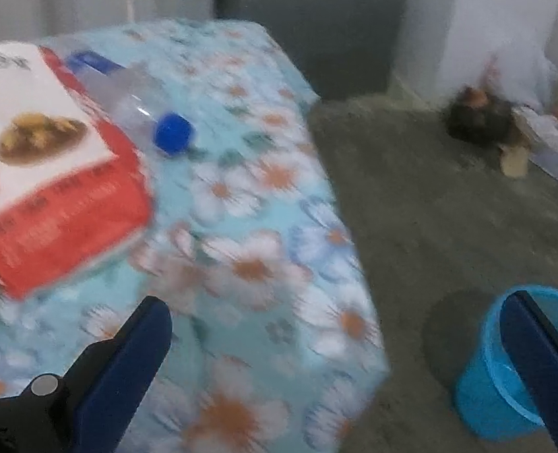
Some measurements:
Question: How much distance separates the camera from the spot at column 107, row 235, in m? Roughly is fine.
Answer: 0.23 metres

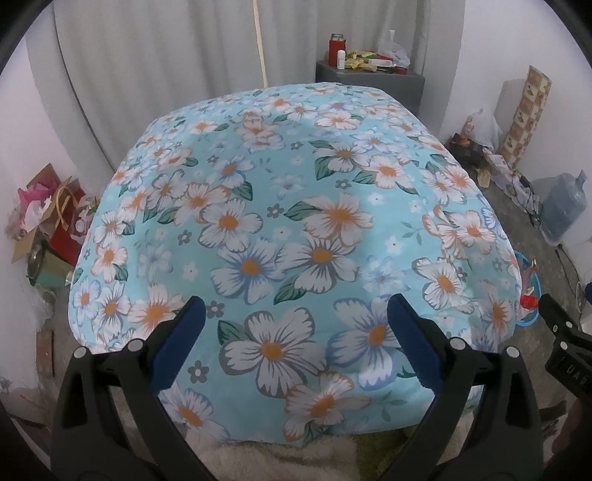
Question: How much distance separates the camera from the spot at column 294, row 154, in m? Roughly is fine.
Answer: 0.28 metres

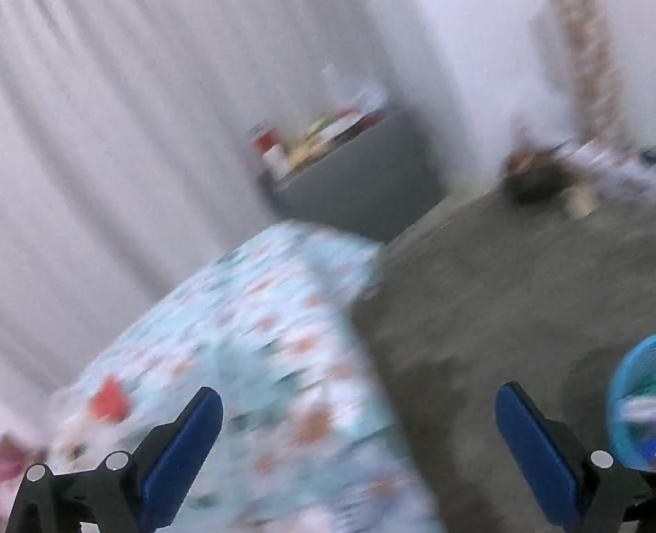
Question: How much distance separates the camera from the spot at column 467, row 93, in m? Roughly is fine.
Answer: 1.00 metres

